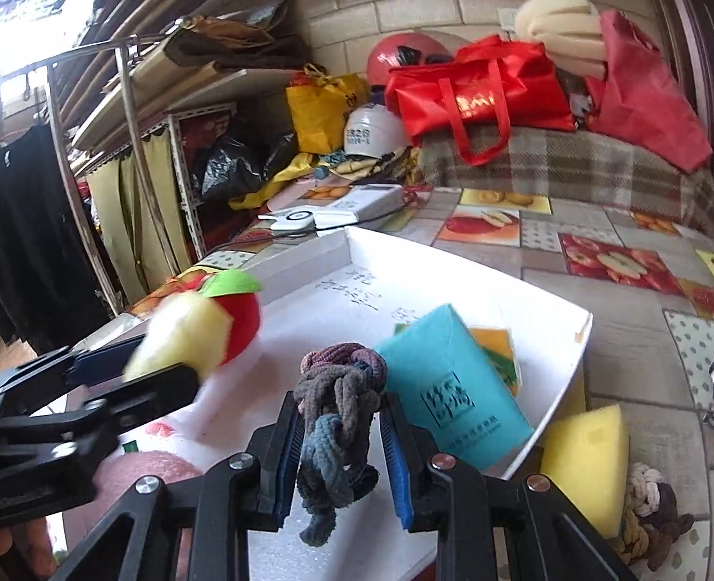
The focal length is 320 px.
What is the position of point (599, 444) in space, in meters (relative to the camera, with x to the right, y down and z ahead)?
(0.101, 0.060, 0.092)

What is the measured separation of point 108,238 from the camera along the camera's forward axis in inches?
51.89

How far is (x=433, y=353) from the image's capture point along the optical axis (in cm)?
12.9

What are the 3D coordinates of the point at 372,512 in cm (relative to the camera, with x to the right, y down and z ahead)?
(0.8, 9.9, 11.9)

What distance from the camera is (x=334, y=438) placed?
8.7 cm

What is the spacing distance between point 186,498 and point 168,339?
0.266 feet

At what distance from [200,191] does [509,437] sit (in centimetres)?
111.2

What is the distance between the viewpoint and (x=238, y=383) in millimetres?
203

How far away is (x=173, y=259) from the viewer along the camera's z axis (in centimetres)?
84.8

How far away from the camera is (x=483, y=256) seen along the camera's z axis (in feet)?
1.077

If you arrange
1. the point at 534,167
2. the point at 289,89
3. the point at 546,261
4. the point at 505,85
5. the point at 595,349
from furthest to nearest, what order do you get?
the point at 289,89 > the point at 534,167 > the point at 505,85 > the point at 546,261 > the point at 595,349

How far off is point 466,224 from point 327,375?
366 millimetres

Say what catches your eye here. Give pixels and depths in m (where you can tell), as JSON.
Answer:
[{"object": "teal tissue pack", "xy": [448, 381], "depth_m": 0.121}, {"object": "braided grey-purple rope knot", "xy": [340, 381]}, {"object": "brown knotted rope", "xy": [651, 516]}, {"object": "yellow sponge", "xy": [586, 460], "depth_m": 0.089}]

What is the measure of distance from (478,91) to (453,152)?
156mm

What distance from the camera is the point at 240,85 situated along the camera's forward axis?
2.486 feet

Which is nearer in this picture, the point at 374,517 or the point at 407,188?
the point at 374,517

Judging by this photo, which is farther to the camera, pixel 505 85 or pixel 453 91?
pixel 453 91

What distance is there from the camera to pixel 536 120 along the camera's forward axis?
523 millimetres
